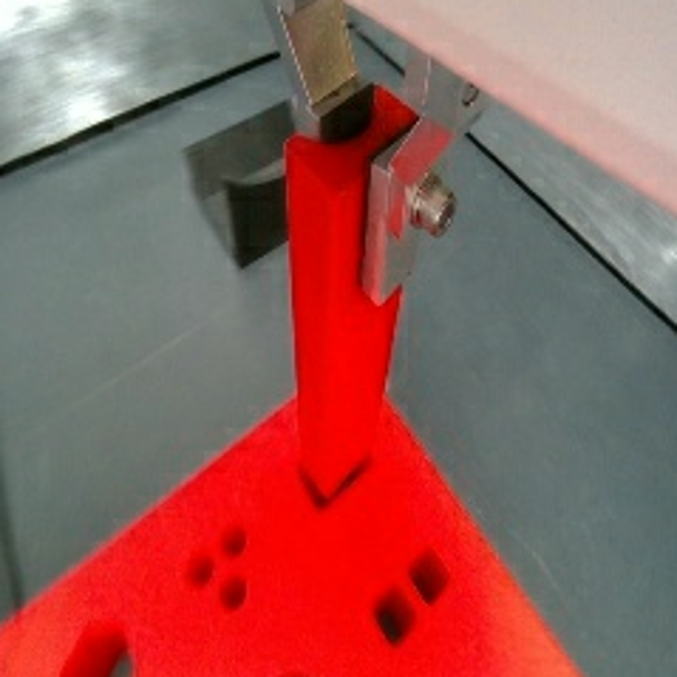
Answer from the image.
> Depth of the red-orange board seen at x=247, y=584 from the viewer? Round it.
23 cm
